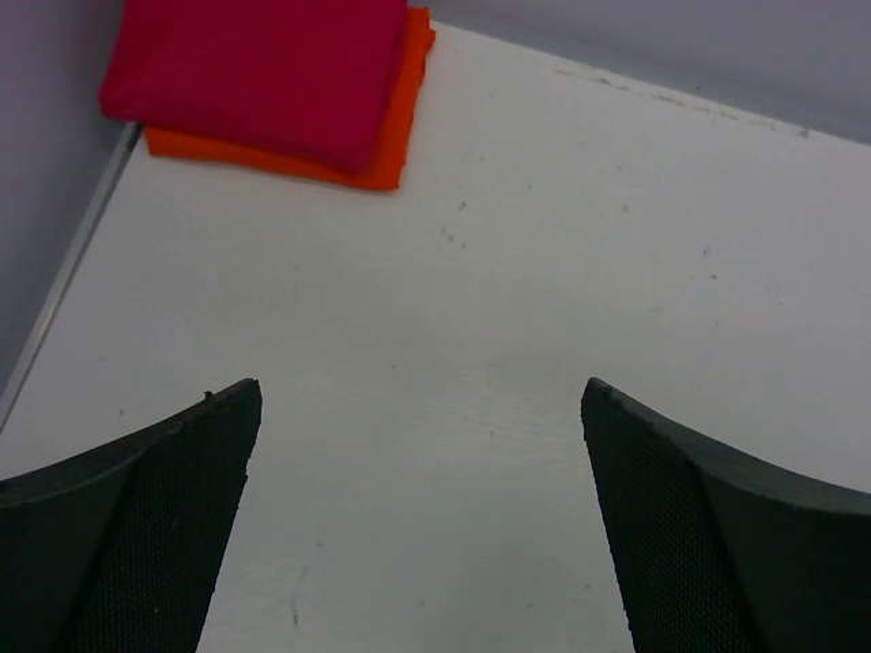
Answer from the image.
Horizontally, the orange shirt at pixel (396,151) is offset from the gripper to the left.
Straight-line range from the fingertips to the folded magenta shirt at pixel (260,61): 42.9 centimeters.
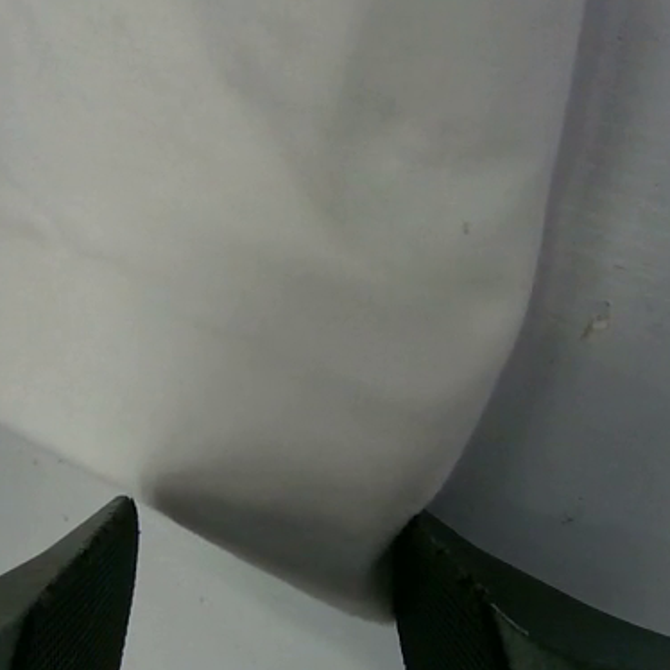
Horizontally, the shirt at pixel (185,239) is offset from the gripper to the left.
